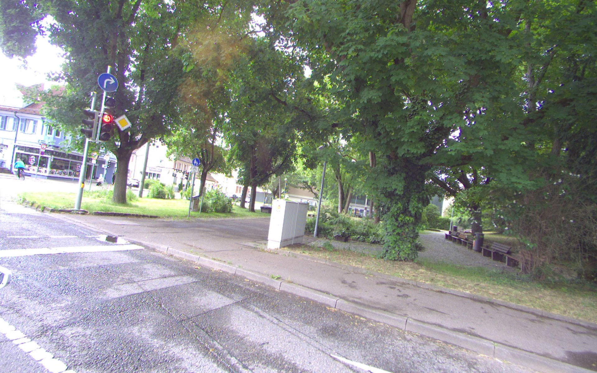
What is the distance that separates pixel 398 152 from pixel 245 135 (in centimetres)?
1553

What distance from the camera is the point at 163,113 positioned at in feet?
45.7

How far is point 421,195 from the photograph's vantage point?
821 centimetres

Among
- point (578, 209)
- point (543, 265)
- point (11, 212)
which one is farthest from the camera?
point (11, 212)

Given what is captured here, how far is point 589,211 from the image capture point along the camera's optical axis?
7221 mm

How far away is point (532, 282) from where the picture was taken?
25.8 ft

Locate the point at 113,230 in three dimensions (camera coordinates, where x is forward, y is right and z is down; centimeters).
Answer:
(834, -506, 94)

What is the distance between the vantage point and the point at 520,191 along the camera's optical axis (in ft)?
19.7

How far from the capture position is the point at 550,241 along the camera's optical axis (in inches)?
293

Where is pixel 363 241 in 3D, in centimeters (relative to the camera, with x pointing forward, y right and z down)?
(1501, 309, 217)

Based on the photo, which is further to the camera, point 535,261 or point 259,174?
point 259,174

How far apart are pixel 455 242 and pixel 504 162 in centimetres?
1949

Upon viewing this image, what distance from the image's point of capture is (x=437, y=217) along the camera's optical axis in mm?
43297

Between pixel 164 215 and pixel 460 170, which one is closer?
pixel 460 170

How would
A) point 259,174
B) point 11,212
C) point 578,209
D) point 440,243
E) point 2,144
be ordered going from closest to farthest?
1. point 578,209
2. point 11,212
3. point 440,243
4. point 259,174
5. point 2,144

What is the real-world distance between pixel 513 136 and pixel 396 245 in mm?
3767

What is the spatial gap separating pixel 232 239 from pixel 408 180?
221 inches

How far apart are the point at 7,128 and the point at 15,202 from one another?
36.6 meters

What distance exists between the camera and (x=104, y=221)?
980 cm

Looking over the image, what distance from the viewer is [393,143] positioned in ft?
23.6

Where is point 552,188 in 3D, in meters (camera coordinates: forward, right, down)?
(7.06, 5.81, -0.15)

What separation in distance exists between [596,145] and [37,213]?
55.6 ft

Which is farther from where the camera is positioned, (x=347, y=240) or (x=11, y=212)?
(x=347, y=240)
